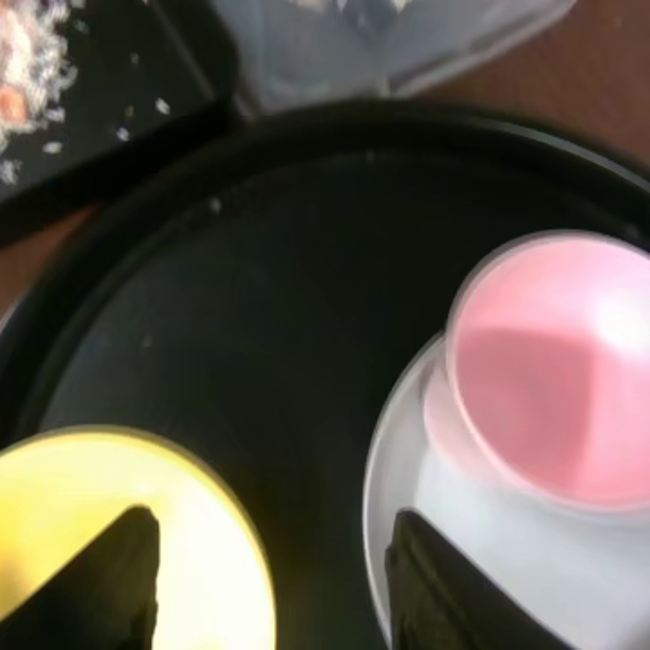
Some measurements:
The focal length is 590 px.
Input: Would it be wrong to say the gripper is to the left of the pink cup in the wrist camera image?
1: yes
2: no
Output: 2
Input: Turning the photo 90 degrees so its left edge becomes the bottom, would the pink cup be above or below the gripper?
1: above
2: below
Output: 1
